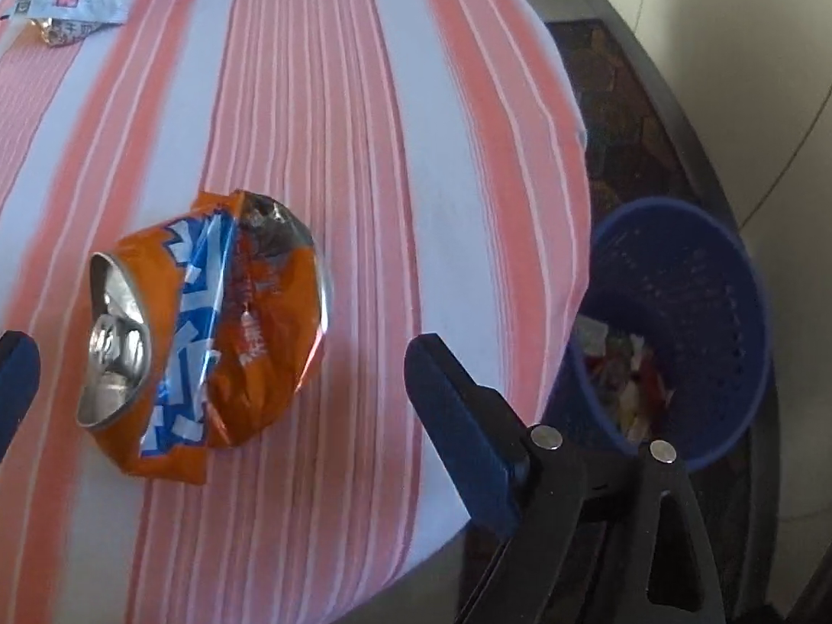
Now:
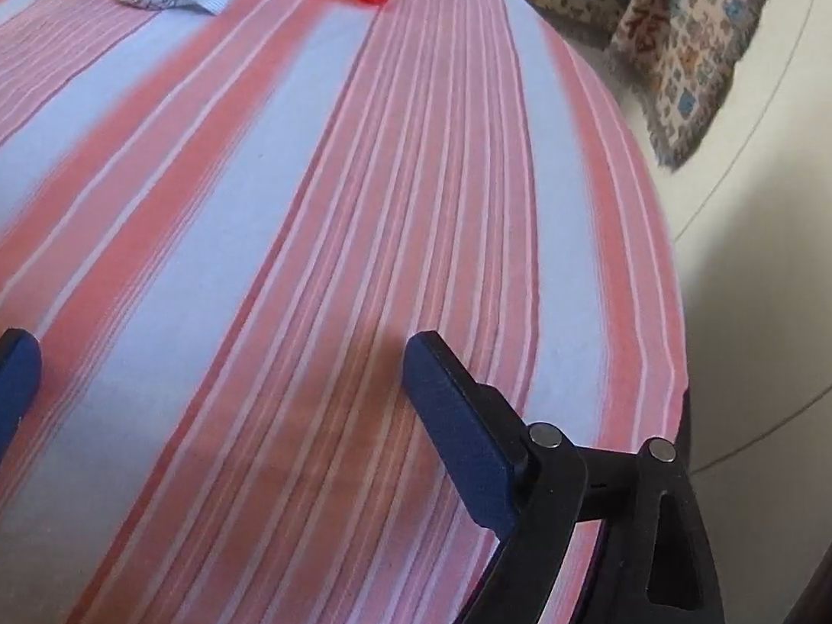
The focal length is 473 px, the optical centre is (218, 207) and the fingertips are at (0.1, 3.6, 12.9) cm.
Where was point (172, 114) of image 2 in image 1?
[116, 108]
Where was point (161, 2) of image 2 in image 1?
[81, 33]
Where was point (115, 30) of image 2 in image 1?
[59, 68]
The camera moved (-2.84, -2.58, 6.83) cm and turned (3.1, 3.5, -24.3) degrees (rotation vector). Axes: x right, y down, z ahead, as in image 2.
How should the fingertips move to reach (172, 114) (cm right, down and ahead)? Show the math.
In image 1: (116, 108)
Lens distortion: too large to triangulate
Depth by eye ~ 18.4 cm
Right of the camera = (x - centre x) * depth / focal length = (172 - 218) * 18.4 / 473 = -1.8 cm
Down from the camera = (y - centre y) * depth / focal length = (114 - 207) * 18.4 / 473 = -3.6 cm
Offset = (right, down, depth) - fingertips = (-1.8, -3.6, 18.4) - (0.1, 3.6, 12.9) = (-1.9, -7.2, 5.5) cm
Between the fingers? no
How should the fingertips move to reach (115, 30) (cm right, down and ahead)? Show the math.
In image 1: (59, 68)
Lens distortion: too large to triangulate
Depth by eye ~ 23.0 cm
Right of the camera ~ -5.3 cm
Down from the camera ~ -9.2 cm
Offset = (right, down, depth) - fingertips = (-5.3, -9.2, 23.0) - (0.1, 3.6, 12.9) = (-5.4, -12.8, 10.1) cm
Between the fingers? no
